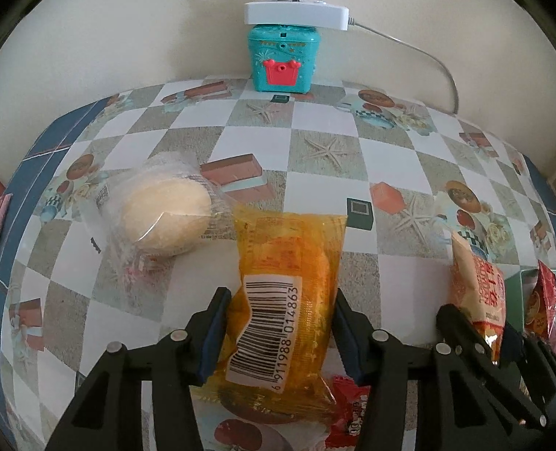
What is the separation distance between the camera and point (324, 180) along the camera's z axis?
0.562 feet

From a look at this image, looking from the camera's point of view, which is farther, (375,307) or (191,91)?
(191,91)

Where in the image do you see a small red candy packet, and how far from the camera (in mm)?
[347, 405], 92 mm

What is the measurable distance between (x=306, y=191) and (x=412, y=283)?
0.334ft

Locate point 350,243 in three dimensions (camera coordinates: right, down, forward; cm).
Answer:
(4.9, 1.2, 14.5)

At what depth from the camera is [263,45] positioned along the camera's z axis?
189 mm

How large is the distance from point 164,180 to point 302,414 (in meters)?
0.15

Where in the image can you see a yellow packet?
(289, 263)

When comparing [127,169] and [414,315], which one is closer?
[414,315]

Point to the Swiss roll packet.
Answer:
(474, 277)

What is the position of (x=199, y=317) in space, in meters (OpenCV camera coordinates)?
(-0.032, 0.038, 0.083)

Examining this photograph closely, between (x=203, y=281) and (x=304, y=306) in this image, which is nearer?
(x=304, y=306)

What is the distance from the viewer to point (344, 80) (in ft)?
0.92

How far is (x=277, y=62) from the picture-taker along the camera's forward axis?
209 mm

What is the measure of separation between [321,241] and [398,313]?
3.11 inches

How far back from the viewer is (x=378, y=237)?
0.482ft

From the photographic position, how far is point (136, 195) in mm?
103

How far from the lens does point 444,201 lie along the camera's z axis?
0.17m

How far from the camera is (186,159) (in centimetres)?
18.4

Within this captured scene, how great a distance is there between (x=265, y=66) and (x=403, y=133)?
17.7 centimetres

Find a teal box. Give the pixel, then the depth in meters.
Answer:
(282, 60), 0.206 meters
